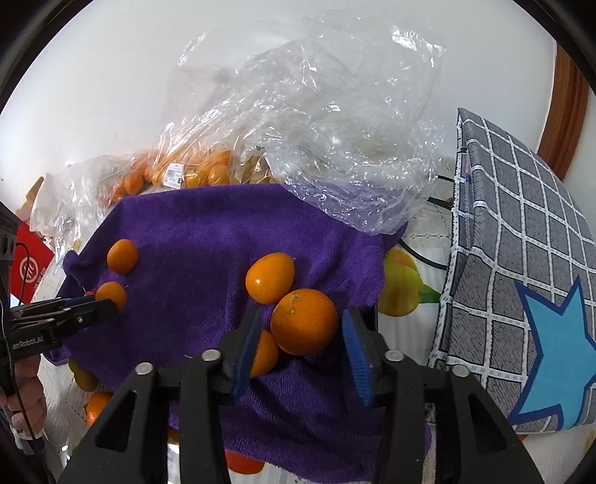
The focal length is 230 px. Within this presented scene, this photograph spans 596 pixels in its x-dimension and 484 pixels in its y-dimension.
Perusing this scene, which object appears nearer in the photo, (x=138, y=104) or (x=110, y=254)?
(x=110, y=254)

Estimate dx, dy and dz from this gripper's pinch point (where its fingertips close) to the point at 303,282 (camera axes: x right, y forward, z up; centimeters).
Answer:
(0.0, 3.6, 1.6)

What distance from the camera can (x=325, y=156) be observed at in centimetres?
20.7

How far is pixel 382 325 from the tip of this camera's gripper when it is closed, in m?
0.062

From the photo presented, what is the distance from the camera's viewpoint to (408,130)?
150 mm

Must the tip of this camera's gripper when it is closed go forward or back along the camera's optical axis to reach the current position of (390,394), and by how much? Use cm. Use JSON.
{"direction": "back", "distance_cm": 6.7}

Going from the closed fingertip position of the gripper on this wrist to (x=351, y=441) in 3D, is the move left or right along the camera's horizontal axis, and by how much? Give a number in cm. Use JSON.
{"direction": "right", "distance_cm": 2.1}

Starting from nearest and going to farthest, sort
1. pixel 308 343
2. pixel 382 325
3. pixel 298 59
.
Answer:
pixel 308 343
pixel 382 325
pixel 298 59

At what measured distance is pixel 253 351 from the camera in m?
0.090

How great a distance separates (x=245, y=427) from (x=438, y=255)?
0.658 feet

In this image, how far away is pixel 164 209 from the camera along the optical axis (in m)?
0.241

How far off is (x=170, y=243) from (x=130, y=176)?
0.753 ft

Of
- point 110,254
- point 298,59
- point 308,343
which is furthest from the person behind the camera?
point 298,59

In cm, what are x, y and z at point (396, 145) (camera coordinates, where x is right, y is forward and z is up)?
(8.0, 16.7, 9.1)

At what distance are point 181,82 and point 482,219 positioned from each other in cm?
43.8

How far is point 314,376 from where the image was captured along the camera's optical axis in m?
0.126

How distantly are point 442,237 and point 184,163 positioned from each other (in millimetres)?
339

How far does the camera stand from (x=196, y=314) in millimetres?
165

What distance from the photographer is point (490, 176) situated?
154 millimetres

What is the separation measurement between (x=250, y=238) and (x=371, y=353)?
6.19 inches

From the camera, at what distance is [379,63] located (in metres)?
0.219

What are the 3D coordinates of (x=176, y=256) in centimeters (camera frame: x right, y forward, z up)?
(-12.8, 20.9, -0.3)

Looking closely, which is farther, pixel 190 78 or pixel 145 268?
pixel 190 78

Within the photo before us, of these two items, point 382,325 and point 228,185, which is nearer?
point 382,325

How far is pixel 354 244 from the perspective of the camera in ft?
0.549

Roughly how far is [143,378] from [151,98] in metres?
0.450

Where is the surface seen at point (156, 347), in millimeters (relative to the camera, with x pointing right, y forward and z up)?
(-117, 146, -75)
